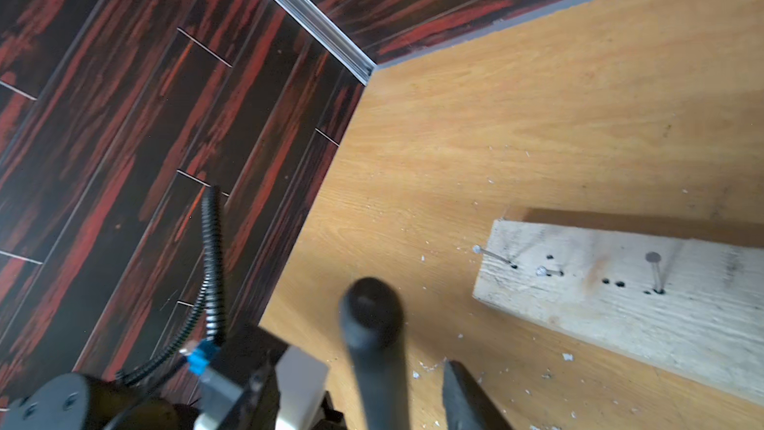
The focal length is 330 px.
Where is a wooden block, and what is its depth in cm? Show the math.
Pixel: (724, 330)
Endpoints: (640, 359), (682, 239)
Span in pixels = sqrt((682 - 640)^2 + (359 - 239)^2) = 127 px
Physical span ≈ 8.1 cm
Distance from the camera = focal length * physical span / span in pixels = 330 * 8.1 / 127 = 21.0 cm
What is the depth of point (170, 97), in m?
0.636
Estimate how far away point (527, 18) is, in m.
0.481
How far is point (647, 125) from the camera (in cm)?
30.4
